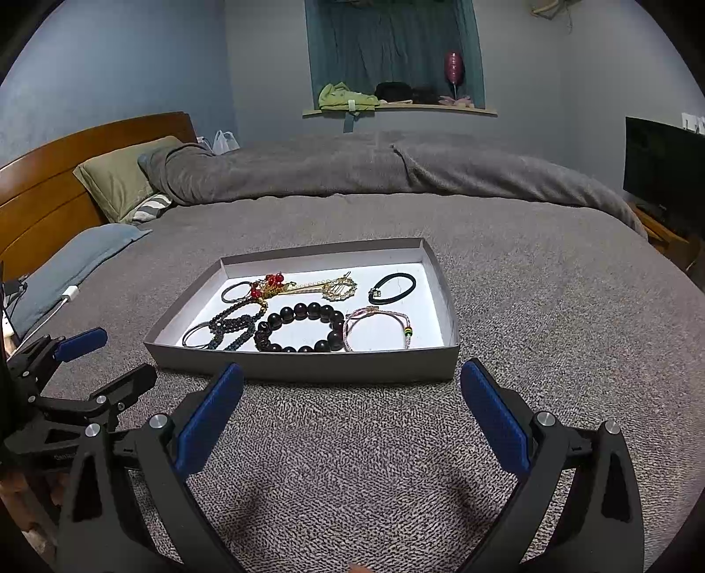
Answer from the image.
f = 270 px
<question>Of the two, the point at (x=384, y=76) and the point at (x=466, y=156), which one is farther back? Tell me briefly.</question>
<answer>Looks like the point at (x=384, y=76).</answer>
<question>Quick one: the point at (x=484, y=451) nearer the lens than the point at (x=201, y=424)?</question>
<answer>no</answer>
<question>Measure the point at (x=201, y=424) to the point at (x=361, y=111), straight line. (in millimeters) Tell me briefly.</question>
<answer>Close to 2328 millimetres.</answer>
